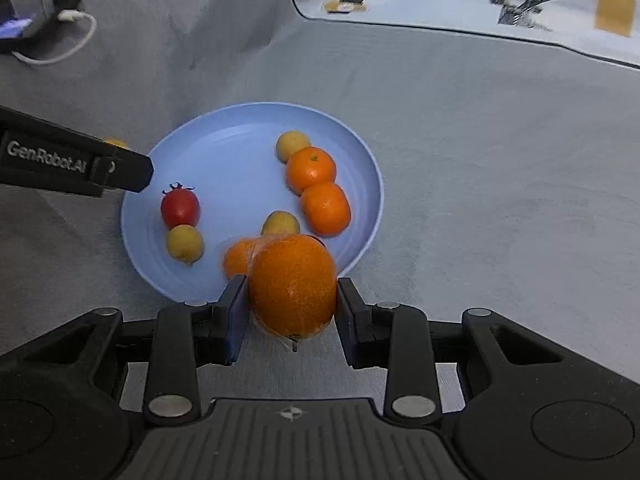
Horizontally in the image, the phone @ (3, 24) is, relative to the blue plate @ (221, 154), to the left.
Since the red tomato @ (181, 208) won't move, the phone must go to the right in the image to meet it.
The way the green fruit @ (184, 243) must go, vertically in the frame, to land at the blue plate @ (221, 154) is up.
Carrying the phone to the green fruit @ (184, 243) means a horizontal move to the right in the frame.
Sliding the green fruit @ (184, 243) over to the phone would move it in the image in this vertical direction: up.
